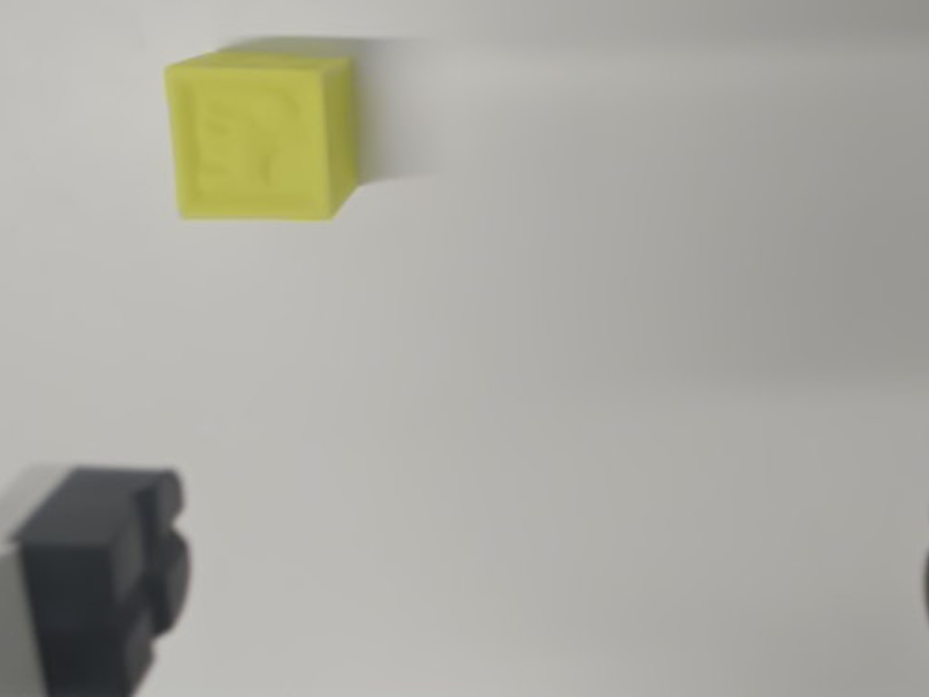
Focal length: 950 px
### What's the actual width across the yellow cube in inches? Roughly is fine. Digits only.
3

